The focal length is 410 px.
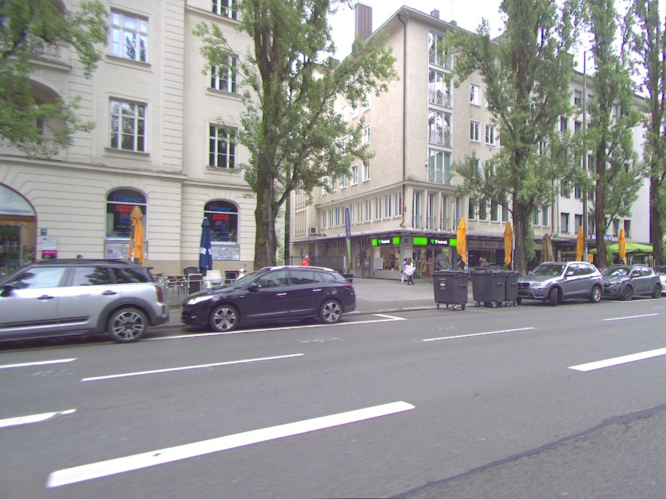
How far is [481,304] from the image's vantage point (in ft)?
47.1

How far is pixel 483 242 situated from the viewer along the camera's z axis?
31.1 meters

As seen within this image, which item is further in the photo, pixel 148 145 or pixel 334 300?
pixel 148 145

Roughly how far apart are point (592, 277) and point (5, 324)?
18.5 m

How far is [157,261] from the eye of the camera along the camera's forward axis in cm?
1990

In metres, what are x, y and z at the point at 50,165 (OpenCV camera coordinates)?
(-11.81, -3.38, 18.15)

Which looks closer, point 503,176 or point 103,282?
point 103,282

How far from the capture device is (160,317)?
875cm

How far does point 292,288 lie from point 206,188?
13.9 metres

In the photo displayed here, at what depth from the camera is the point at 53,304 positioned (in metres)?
7.88

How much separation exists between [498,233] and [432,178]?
6.57 m

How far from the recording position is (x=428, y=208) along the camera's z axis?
29600 mm

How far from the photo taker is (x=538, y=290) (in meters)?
15.0

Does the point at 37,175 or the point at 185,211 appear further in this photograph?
the point at 185,211

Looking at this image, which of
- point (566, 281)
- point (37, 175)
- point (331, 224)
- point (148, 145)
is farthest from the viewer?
point (331, 224)

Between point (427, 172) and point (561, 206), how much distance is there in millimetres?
15519

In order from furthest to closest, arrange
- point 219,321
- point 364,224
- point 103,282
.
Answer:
point 364,224 → point 219,321 → point 103,282

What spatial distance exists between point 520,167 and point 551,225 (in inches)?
681

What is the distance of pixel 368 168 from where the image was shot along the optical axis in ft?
105

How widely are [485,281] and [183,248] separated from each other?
49.5ft

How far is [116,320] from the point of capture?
331 inches

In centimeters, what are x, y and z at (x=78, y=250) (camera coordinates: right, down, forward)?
(-1093, 4, 1856)

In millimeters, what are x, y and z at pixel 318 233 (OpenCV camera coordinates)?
(-1325, -1427, 38533)
